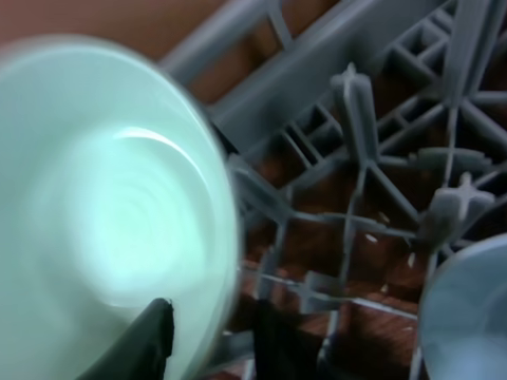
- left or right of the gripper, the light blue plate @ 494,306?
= right
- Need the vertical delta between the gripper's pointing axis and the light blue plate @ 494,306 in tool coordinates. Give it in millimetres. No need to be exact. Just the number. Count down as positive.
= -6
